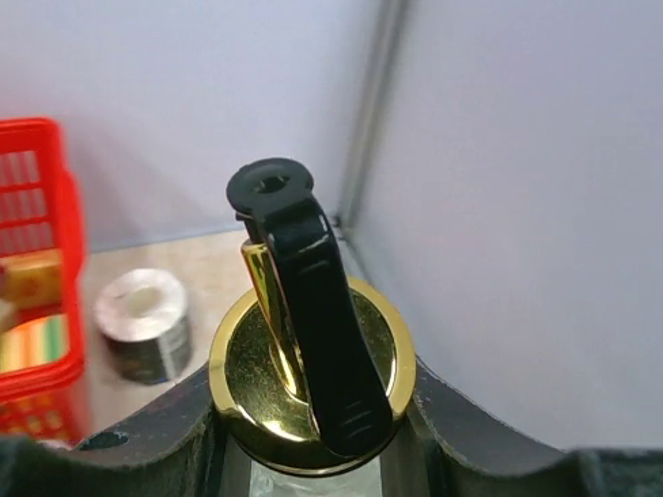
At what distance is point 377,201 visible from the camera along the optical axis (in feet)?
2.69

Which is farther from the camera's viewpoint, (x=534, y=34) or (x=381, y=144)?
(x=381, y=144)

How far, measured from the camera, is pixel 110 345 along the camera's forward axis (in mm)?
580

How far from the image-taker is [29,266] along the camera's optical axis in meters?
0.62

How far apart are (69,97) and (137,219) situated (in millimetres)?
207

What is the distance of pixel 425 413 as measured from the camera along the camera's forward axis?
0.276 ft

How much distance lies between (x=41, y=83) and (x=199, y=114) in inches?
7.00

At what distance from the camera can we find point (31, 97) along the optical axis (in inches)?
23.22

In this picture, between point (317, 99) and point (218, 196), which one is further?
point (218, 196)

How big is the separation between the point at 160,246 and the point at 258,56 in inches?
12.34

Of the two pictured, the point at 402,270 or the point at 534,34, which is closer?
the point at 534,34

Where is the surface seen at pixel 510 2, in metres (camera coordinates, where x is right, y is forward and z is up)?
(0.164, 0.490, 0.226)

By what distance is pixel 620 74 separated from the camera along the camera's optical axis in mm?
401

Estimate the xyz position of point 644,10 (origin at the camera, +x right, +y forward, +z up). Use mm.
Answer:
(221, 375, 168)

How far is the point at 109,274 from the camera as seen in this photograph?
738mm

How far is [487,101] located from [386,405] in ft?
1.68

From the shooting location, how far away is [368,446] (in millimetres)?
70

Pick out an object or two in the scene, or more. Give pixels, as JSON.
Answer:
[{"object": "gold-capped glass bottle", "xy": [307, 353]}]
